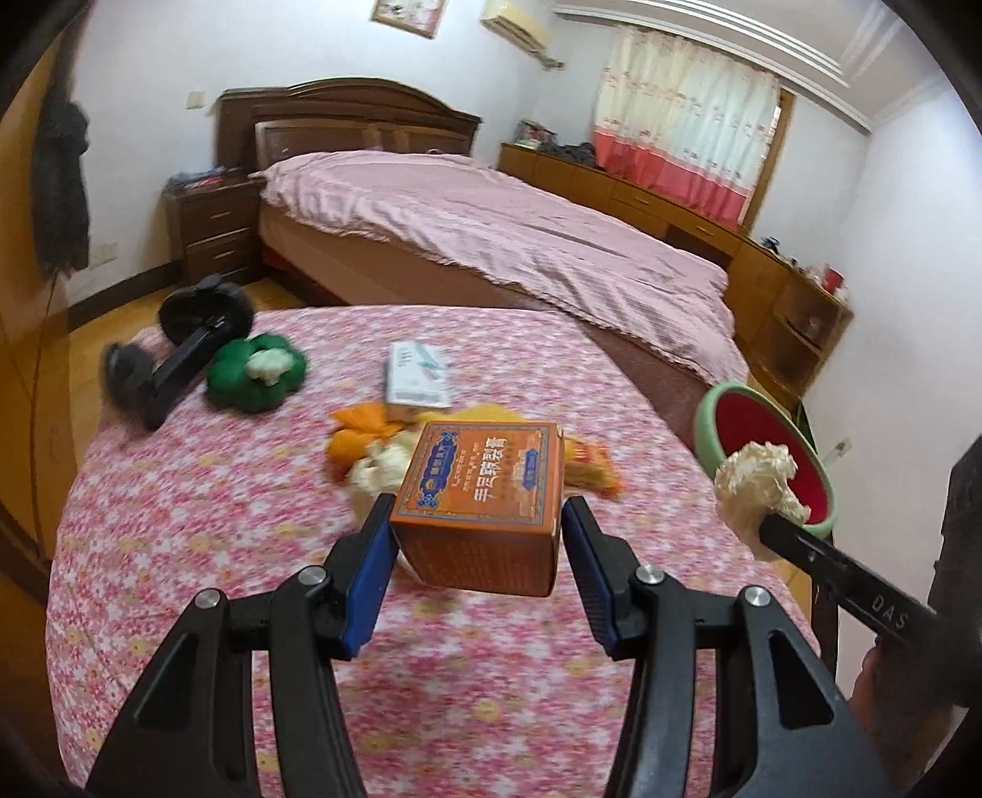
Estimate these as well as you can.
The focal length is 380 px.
(1) Planning a pinch grasp on the orange box: how wide is it?
Solution: approximately 47 millimeters
(2) Give me the range from the camera to the flowered cover near (x=468, y=693).
Solution: approximately 154 millimeters
(3) Calculate the distance from the flowered cover near (x=468, y=693) to the orange box near (x=475, y=516).
Solution: approximately 131 millimeters
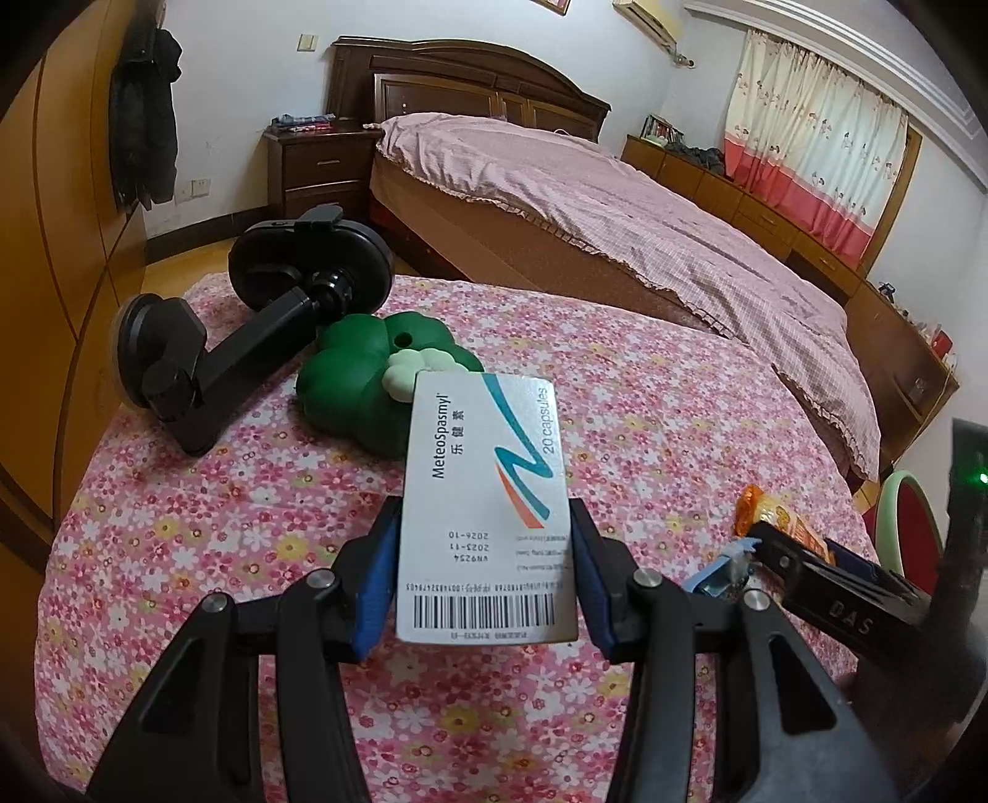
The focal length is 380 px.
(4) Planning a pinch grasp on the white MeteoSpasmyl capsule box: how wide is it?
Solution: approximately 47 millimeters
(5) Give me the range from the camera to the white MeteoSpasmyl capsule box.
Solution: approximately 95 millimeters
(6) Calculate the distance from the black suction phone mount near (x=317, y=269) to the green clover-shaped toy near (x=355, y=388).
Solution: approximately 85 millimeters
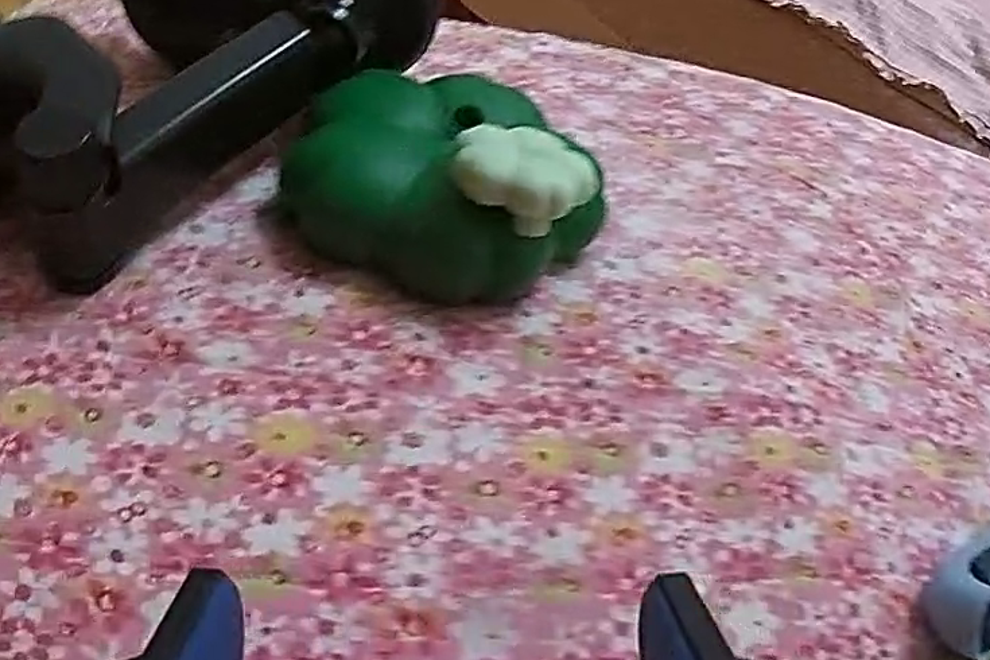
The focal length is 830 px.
(7) Planning a pinch grasp on the green toy near (x=442, y=185): how wide is it?
Solution: approximately 85 millimeters
(8) Give me the range from the camera to the green toy near (x=442, y=185).
Solution: approximately 207 millimeters
